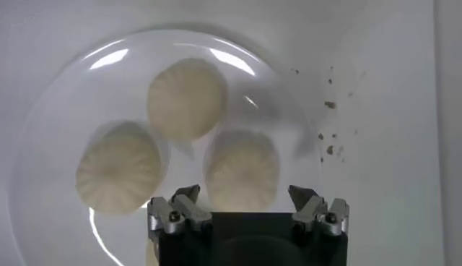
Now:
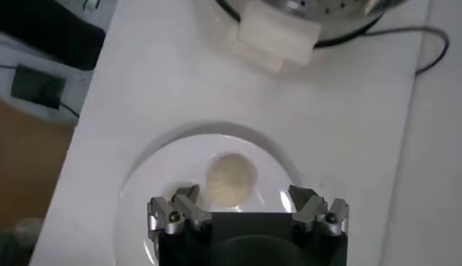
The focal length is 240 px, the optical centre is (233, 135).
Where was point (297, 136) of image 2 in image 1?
[274, 19]
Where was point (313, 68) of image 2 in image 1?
out of view
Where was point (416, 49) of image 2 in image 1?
out of view
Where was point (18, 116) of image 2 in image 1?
out of view
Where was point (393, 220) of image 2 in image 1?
[446, 108]
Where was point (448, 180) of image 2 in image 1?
out of view
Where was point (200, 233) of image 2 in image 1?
on the gripper
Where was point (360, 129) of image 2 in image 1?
out of view
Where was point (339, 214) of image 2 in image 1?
on the gripper
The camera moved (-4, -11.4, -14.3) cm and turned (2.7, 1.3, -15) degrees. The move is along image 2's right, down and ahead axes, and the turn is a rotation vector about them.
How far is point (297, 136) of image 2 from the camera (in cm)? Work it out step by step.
Match in image 1: (274, 19)
Lens distortion: small
Without the rotation = (274, 19) rotated by (-2.7, -1.3, 15) degrees = (294, 46)
Disparity in y = 46 - 136 = -90 px
Pixels from centre = 46 - 135 = -89 px
Depth = (focal length * move down - pixels from centre * move ahead) / disparity = (240 * (-11.4) - (-89) * (-14.3)) / (-90) = (-2736 - 1272.7) / (-90) = -4008.7 / (-90) = 44.5 cm
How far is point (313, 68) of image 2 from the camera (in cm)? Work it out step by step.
Match in image 1: out of view, so can't triangulate
Depth by eye: about 45.7 cm
